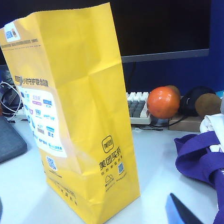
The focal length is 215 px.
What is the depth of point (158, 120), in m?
0.567
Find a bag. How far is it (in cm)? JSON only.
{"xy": [78, 109], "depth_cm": 24.0}
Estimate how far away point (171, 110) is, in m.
0.507
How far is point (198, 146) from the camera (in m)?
0.356
